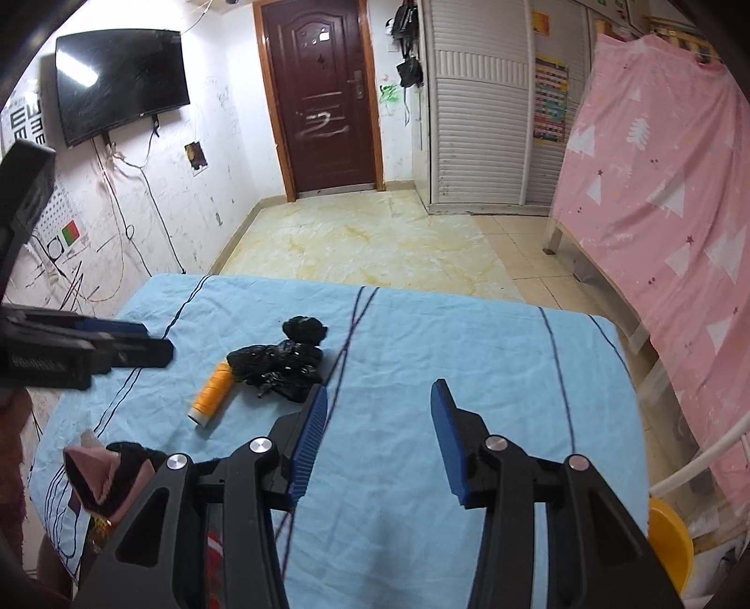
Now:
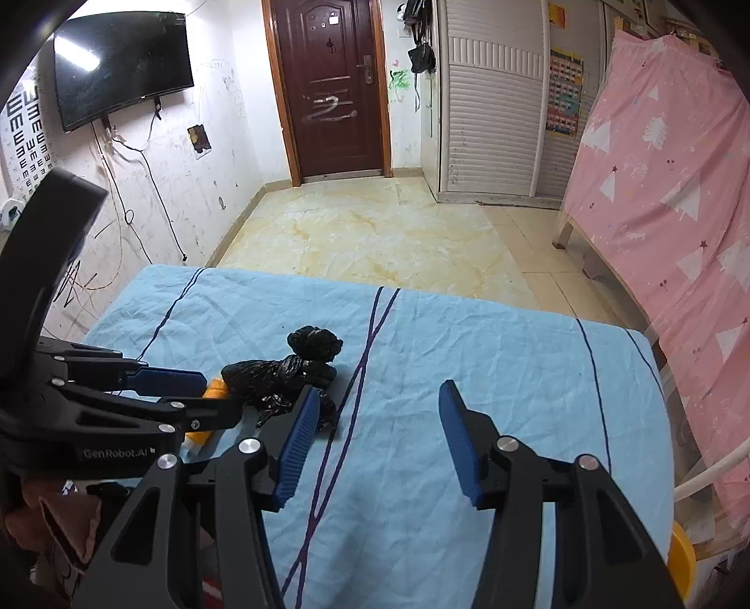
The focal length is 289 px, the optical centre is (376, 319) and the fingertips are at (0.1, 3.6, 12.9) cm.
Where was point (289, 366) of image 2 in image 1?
[284, 348]
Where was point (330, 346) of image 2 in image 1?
[317, 332]
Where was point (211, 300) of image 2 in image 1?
[216, 301]
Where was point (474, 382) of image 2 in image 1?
[440, 360]
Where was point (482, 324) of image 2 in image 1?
[449, 313]
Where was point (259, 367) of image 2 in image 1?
[258, 350]
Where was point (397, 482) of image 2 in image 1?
[373, 442]
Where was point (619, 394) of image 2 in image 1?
[580, 370]
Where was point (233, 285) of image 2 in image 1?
[234, 288]
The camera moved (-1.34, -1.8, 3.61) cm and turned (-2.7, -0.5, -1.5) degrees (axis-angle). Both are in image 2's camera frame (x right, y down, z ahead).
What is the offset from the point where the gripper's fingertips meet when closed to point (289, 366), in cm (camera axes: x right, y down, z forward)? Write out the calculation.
Same point in image 1: (284, 348)
Lens distortion: small
With the camera's turn undone = (284, 348) rotated by (2.7, 0.5, 1.5) degrees = (287, 332)
Shift in y = 332 - 366 = -34 px
Pixels from centre = 332 - 319 = 13 px
Depth = (focal length * move down - pixels from centre * move ahead) / shift = (289 * (-1.8) - 13 * 3.61) / (-34) = (-520.2 - 46.93) / (-34) = -567.13 / (-34) = 16.7 cm
Right of the camera: about -5.3 cm
Down from the camera: about 2.8 cm
From the fingertips = (right, down, depth) - fingertips = (-5.3, 2.8, 16.7) - (0.1, 3.6, 12.9) = (-5.4, -0.8, 3.8) cm
Between the fingers? no
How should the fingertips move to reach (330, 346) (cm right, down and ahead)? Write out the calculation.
Same point in image 1: (317, 332)
Lens distortion: small
With the camera's turn undone = (317, 332) rotated by (2.7, 0.5, 1.5) degrees = (320, 317)
Shift in y = 317 - 346 = -29 px
Pixels from centre = 317 - 319 = -2 px
Depth = (focal length * move down - pixels from centre * move ahead) / shift = (289 * (-1.8) - (-2) * 3.61) / (-29) = (-520.2 - (-7.22)) / (-29) = -512.98 / (-29) = 17.7 cm
Right of the camera = (x - centre x) * depth / focal length = (330 - 376) * 17.7 / 289 = -2.8 cm
Down from the camera = (y - centre y) * depth / focal length = (346 - 319) * 17.7 / 289 = 1.7 cm
From the fingertips = (right, down, depth) - fingertips = (-2.8, 1.7, 17.7) - (0.1, 3.6, 12.9) = (-2.9, -1.9, 4.8) cm
Between the fingers? no
